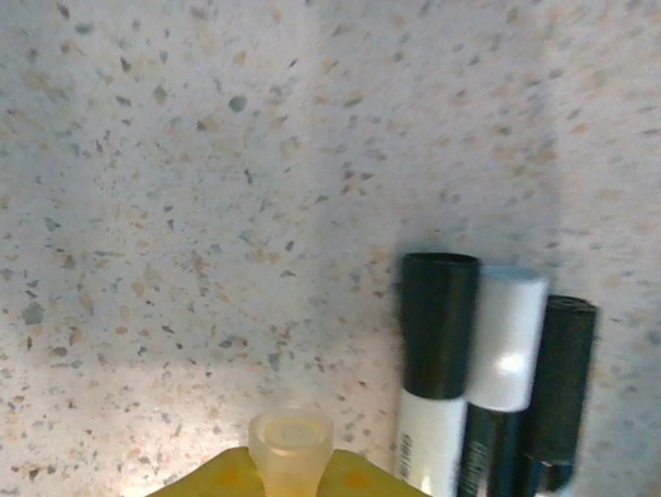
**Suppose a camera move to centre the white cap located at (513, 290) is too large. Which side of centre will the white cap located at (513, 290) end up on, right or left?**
left

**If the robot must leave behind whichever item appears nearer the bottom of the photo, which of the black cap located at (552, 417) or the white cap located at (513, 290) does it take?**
the white cap

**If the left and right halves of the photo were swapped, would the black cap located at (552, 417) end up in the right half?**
no

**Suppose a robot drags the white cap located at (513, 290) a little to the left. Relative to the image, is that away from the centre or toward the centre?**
toward the centre

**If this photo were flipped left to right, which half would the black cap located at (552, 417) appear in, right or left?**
left

